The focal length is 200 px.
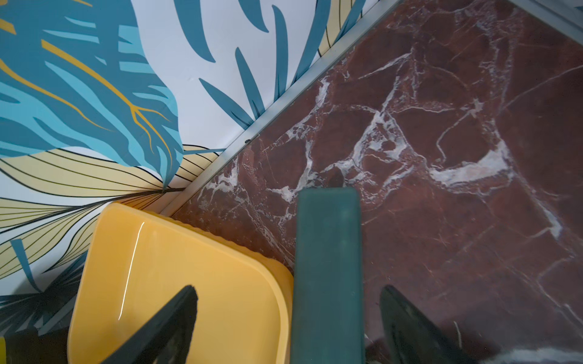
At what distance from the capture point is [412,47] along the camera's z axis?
0.24 m

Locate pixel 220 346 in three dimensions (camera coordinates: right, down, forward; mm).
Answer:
(-91, 217, 283)

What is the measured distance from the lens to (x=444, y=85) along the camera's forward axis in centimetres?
22.2

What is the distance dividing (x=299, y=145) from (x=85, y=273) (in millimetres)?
387

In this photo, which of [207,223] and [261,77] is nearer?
[261,77]

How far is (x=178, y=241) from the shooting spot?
0.34m

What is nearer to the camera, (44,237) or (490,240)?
(490,240)

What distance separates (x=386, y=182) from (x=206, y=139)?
26.4 centimetres

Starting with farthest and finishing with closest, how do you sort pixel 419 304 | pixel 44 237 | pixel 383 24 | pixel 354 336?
pixel 44 237 > pixel 383 24 > pixel 419 304 > pixel 354 336

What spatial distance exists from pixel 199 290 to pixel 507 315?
1.158ft

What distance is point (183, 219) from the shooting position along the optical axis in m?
0.35

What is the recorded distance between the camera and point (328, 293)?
201 millimetres

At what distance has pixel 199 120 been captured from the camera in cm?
29.0

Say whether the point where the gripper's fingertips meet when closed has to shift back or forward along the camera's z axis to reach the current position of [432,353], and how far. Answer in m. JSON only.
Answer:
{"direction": "back", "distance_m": 0.033}

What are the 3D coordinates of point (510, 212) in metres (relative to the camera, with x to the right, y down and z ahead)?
(0.205, 0.028, 0.186)

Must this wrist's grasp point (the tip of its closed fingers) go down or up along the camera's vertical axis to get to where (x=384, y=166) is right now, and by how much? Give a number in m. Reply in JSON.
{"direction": "up", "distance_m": 0.064}

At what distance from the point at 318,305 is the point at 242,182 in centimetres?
18.5

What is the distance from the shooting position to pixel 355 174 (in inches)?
9.72

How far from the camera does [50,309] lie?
0.45 metres

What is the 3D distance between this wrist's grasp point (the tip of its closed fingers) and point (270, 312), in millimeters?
196

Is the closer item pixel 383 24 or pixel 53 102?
pixel 53 102

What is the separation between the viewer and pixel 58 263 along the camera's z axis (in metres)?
0.37

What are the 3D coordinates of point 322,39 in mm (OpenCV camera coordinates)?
(50, -183, 287)

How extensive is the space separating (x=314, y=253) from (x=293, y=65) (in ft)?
0.79

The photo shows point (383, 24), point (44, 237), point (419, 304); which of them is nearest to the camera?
point (419, 304)

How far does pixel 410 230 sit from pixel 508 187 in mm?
90

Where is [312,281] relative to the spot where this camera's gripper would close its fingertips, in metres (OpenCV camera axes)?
(0.026, 0.047, 0.115)
